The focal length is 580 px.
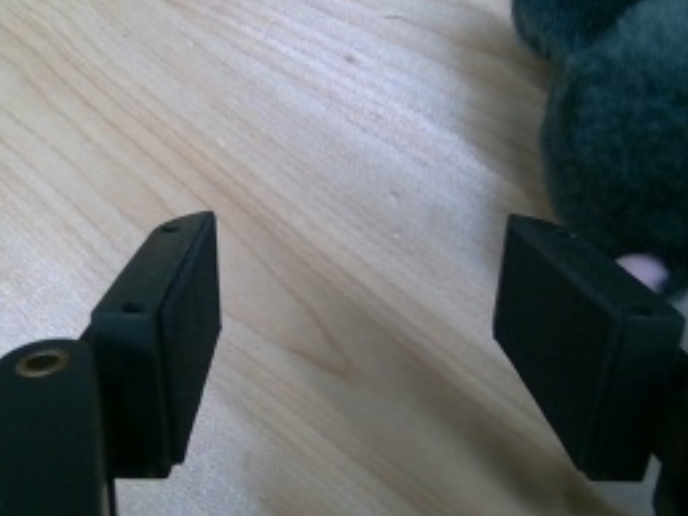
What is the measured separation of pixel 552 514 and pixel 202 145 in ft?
0.372

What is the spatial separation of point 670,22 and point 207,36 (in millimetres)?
104

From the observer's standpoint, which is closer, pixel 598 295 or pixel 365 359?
pixel 598 295

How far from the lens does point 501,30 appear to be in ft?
0.477

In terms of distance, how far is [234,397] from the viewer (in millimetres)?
129

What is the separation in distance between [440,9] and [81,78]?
3.71 inches

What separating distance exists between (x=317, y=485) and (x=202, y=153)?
0.267ft

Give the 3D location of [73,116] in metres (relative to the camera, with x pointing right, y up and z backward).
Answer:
(-0.069, 0.036, -0.144)

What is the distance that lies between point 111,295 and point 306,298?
6.4 cm

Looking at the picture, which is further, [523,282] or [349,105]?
[349,105]

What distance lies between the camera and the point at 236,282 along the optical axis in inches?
5.30

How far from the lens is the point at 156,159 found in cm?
14.1

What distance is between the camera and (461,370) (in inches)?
5.09

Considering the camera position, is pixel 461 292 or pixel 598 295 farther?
pixel 461 292

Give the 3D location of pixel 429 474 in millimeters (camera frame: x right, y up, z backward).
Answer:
(18, -46, -125)

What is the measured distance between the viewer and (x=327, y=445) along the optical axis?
12.7 centimetres

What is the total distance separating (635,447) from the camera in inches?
3.02

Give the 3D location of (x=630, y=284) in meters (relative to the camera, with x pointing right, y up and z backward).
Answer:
(0.038, -0.004, -0.080)

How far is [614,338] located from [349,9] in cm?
11.0

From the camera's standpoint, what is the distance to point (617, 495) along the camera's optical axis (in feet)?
0.400

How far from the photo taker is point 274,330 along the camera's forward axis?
132 millimetres
